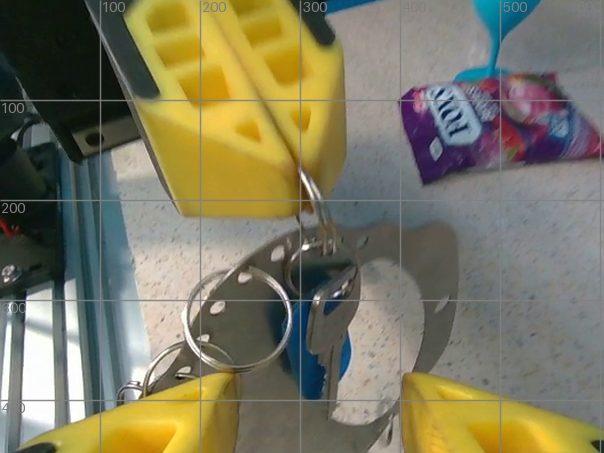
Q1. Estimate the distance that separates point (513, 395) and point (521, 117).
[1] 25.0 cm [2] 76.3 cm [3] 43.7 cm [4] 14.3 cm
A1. 1

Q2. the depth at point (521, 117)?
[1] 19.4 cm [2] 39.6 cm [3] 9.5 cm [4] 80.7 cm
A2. 2

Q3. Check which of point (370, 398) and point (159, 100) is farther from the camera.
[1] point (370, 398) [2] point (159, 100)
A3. 1

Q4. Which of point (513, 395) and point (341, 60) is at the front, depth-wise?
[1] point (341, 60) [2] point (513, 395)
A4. 1

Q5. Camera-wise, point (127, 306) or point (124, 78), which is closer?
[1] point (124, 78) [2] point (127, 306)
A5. 1

